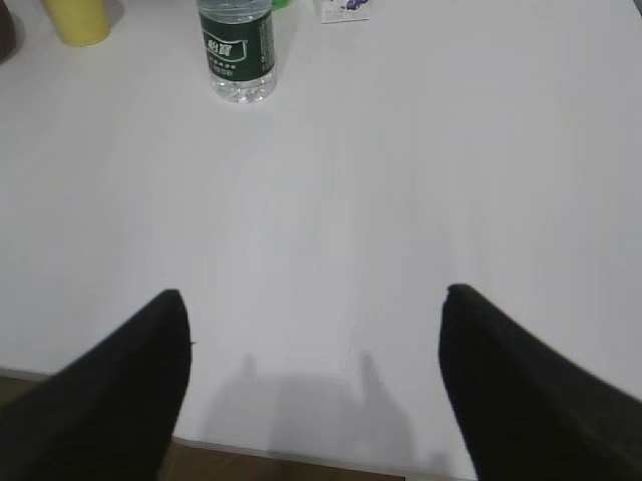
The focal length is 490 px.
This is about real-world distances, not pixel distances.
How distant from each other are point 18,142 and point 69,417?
15.43 inches

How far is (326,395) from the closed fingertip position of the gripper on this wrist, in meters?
0.17

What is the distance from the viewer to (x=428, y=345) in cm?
29.5

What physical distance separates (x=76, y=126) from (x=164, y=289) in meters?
0.18

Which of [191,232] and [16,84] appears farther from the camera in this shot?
[16,84]

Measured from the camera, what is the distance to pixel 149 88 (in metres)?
0.43

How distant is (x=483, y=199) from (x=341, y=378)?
169 mm

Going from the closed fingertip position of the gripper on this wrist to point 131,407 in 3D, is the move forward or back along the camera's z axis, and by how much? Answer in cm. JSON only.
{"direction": "back", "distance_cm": 3.5}

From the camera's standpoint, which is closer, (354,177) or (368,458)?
(368,458)

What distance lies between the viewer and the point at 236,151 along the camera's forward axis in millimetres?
387

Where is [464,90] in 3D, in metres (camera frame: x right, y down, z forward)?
(0.125, -0.116, 0.436)

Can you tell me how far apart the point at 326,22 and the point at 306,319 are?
334mm

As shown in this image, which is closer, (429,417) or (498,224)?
(429,417)

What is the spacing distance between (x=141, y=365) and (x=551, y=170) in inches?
14.25

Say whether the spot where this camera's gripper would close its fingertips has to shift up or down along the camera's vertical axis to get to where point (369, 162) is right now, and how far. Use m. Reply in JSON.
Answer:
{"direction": "up", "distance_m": 0.072}

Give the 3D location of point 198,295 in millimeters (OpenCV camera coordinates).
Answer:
(-80, 46, 314)

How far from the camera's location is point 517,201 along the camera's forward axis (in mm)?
360

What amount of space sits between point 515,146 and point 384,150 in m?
0.10

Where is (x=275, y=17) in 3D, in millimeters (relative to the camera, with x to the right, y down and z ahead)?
(-49, -210, 508)

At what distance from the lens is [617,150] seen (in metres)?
0.40

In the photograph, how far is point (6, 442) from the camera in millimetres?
63

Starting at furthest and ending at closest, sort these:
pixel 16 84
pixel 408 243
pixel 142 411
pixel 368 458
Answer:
pixel 16 84
pixel 408 243
pixel 368 458
pixel 142 411

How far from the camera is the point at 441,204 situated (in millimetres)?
358

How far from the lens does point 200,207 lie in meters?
0.35

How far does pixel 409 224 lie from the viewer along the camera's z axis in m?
0.35

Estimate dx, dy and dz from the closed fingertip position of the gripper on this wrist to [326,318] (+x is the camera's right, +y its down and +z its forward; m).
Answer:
(0.003, 0.034, 0.184)

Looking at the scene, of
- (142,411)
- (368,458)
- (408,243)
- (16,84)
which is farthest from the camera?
(16,84)
